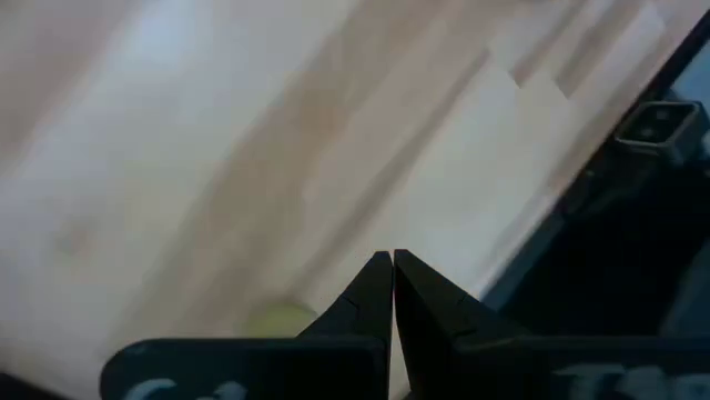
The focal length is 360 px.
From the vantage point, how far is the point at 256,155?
250 millimetres

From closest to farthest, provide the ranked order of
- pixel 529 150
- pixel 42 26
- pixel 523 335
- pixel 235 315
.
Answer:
pixel 523 335
pixel 42 26
pixel 235 315
pixel 529 150

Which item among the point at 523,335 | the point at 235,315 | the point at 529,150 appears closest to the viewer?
the point at 523,335

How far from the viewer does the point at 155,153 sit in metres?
0.232

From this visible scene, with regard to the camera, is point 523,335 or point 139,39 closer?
point 523,335

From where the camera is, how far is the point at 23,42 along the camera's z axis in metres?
0.204

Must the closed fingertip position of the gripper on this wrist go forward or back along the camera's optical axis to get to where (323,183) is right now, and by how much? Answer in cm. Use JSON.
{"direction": "forward", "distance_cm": 15.7}

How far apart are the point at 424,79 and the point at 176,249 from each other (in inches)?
8.56

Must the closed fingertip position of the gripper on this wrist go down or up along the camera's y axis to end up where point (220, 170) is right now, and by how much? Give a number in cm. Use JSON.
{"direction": "up", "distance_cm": 4.1}

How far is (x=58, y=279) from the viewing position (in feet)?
0.751

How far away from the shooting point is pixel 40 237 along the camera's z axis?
0.222m

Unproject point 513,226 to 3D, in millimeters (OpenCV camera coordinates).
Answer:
(138, 20, 320)

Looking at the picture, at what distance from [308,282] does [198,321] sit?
0.084 meters

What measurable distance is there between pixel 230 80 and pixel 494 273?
10.53 inches

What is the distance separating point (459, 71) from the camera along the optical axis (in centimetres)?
28.0

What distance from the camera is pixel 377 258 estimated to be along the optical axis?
0.327 ft

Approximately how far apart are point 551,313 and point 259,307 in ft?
0.914

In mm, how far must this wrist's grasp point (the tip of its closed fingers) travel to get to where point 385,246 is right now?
180

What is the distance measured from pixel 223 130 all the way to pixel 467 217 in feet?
0.668

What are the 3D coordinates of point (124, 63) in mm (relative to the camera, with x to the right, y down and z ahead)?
(-144, -86, 219)

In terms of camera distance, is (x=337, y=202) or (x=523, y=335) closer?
(x=523, y=335)

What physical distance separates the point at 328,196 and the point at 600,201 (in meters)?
0.265

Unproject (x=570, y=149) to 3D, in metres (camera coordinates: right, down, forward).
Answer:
(0.192, -0.049, 0.323)

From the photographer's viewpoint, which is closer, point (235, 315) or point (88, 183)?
point (88, 183)

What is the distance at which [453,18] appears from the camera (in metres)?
0.271

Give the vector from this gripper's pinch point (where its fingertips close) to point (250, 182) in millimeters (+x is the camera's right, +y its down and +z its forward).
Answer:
(-86, -33, 142)

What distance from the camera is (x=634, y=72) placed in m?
0.328
